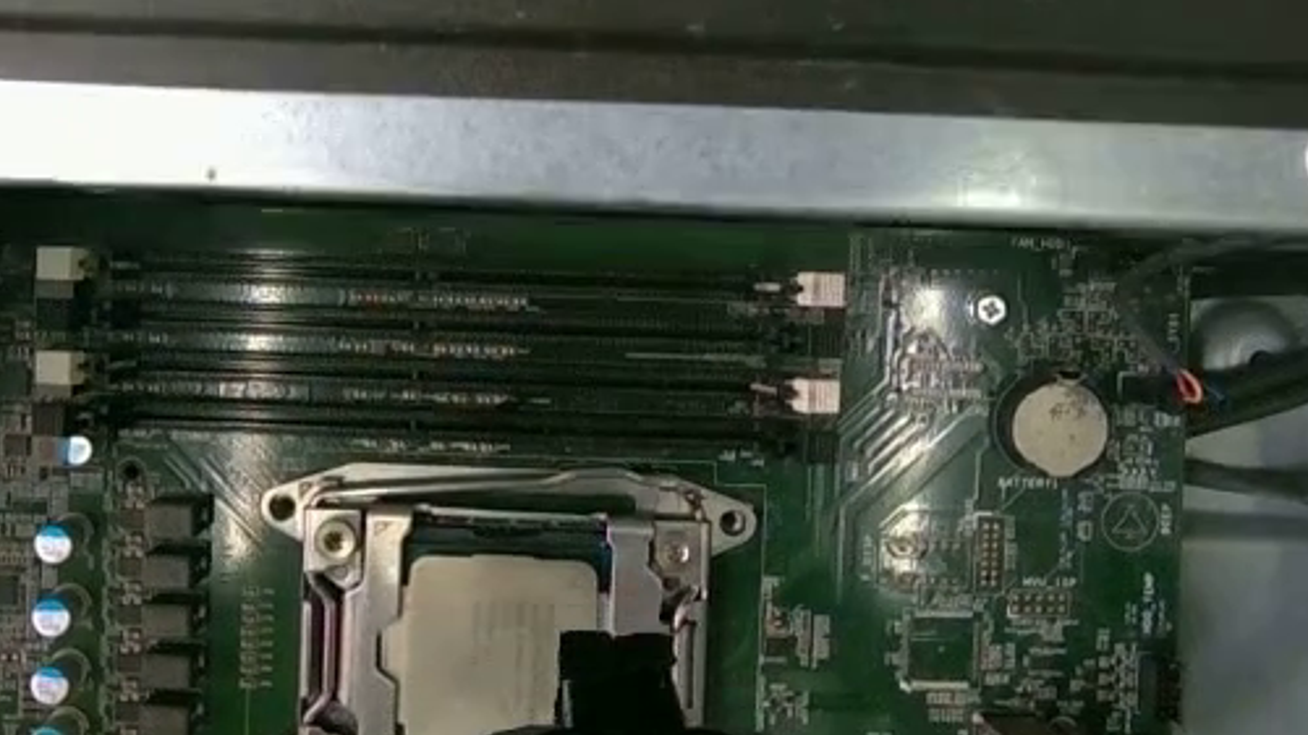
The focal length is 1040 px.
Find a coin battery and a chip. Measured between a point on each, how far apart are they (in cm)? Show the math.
Coin battery: at (1058, 417), depth ≈ 21.1 cm
Chip: at (480, 649), depth ≈ 20.9 cm
Gap in the image plane ≈ 12.7 cm
Depth gap = 21.1 − 20.9 = 0.2 cm
Total distance = √(gap in the image plane² + depth gap²) = √(12.7² + 0.2²) = 12.7 cm
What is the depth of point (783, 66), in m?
0.068
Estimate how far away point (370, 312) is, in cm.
21.5
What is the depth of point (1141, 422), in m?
0.218
